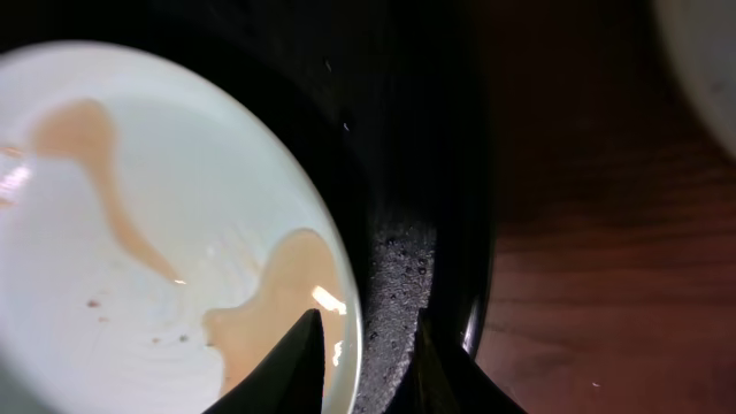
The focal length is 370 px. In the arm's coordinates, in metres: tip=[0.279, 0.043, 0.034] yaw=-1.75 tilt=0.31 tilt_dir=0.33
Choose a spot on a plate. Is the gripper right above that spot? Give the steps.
Plate: pixel (108, 298)
Spot straight below the gripper: (383, 281)
Offset right in the image: about -0.119 m
Offset up in the image: about -0.015 m
Image right, in the arm's axes = (cos(yaw), sin(yaw)) = (cos(-1.75), sin(-1.75)) = (-0.178, -0.984)
Image up, in the arm's axes = (-sin(yaw), cos(yaw)) = (0.984, -0.178)
Move = offset right * image right + offset up * image up = -0.119 * (-0.178, -0.984) + (-0.015) * (0.984, -0.178) = (0.006, 0.120) m
New position = tip + move = (0.279, 0.043) + (0.006, 0.120) = (0.285, 0.163) m
Distance to move = sqrt(0.006^2 + 0.120^2) = 0.120 m
Lined up (within 0.02 m)? 0.120 >= 0.02, so no
